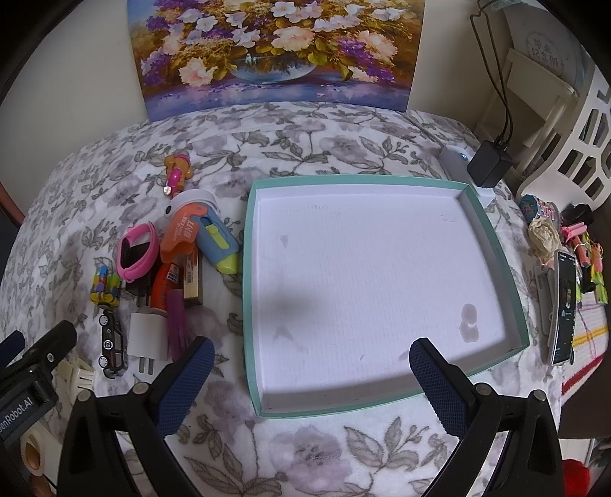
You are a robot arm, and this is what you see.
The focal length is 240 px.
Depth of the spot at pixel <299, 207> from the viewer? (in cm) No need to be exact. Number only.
26
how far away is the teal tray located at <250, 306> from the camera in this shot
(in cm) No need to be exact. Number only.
19
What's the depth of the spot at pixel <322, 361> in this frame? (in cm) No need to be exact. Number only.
19
